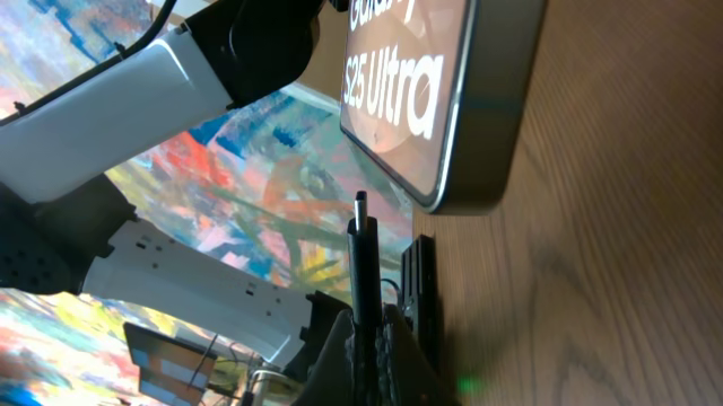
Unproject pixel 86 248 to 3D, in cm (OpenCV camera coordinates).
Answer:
(-21.5, 3.8, 28.8)

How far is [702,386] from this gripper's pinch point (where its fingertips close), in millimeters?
216

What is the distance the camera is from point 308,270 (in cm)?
128.2

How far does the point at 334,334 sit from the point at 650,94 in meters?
0.340

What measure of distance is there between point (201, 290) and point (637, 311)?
335 millimetres

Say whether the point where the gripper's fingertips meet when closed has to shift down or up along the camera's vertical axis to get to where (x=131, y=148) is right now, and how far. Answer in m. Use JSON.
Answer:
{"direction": "up", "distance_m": 0.071}

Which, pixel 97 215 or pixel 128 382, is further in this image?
pixel 128 382

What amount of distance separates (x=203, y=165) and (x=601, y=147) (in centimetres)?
93.8

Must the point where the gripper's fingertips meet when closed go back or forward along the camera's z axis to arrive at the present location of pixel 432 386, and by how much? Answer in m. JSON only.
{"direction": "back", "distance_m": 0.035}

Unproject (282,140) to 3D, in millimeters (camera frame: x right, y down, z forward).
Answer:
(-187, -151, 917)

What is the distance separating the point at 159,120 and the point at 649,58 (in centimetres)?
38.5

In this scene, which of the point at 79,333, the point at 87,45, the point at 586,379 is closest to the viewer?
the point at 586,379

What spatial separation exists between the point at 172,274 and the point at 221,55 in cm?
20.4

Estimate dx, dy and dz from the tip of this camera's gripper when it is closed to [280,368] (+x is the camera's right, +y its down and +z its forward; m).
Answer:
(-0.074, 0.125, 0.253)

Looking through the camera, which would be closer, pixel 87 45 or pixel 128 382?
pixel 87 45

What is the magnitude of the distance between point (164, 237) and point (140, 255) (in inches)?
1.15

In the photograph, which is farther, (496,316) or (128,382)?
(128,382)

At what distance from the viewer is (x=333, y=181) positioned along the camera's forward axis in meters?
0.990

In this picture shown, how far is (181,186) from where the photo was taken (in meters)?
1.076

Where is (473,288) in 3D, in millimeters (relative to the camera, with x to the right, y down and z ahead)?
(130, 98, 410)

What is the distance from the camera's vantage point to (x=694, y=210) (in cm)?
22.8

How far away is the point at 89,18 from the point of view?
2.586ft

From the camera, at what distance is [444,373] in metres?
0.400

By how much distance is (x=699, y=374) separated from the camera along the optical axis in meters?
0.195

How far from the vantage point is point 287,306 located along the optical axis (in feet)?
1.188

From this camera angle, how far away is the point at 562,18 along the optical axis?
0.452 m

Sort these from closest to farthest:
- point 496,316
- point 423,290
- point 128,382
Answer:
point 496,316
point 423,290
point 128,382
